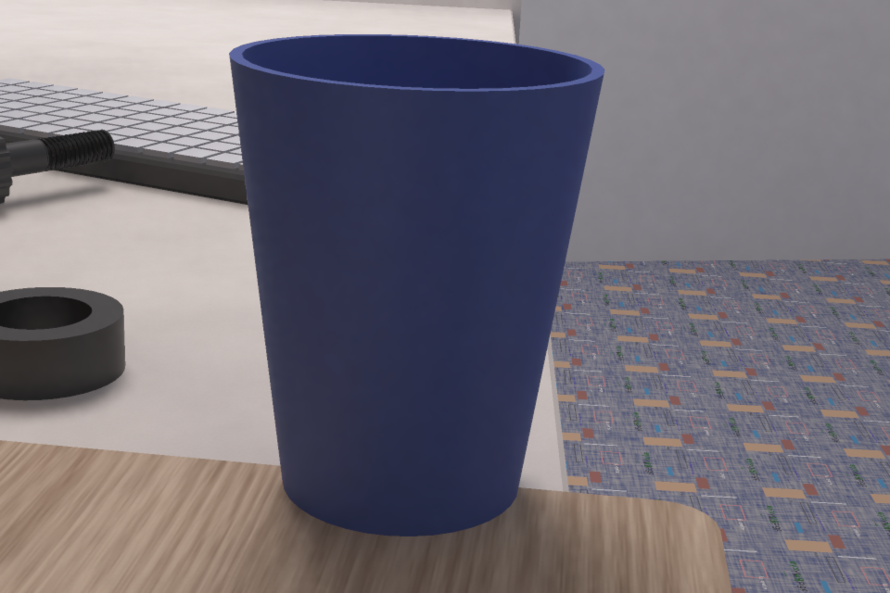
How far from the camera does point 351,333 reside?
1.000ft

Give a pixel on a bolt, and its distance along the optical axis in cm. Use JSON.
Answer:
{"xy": [52, 155], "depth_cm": 61.8}

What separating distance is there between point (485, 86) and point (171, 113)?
1.380 ft

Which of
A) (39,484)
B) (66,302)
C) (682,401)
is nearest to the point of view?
(39,484)

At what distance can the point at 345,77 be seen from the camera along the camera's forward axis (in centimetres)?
35.8

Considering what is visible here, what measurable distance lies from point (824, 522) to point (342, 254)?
224.7 centimetres

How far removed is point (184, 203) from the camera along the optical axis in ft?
2.05

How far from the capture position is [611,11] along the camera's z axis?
366.9 cm

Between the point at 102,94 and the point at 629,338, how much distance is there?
257.6cm

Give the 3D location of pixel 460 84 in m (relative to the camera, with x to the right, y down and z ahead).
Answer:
(0.004, -0.058, 0.362)

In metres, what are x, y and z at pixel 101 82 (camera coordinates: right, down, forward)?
(-0.240, -0.150, 0.930)

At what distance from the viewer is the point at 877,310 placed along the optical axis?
3.58m

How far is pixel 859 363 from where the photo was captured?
3.18 meters

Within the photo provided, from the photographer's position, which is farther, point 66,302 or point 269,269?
point 66,302

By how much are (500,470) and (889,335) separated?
10.672ft

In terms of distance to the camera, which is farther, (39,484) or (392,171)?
(39,484)

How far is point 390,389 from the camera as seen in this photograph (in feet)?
1.01

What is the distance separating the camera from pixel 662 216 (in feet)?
12.76
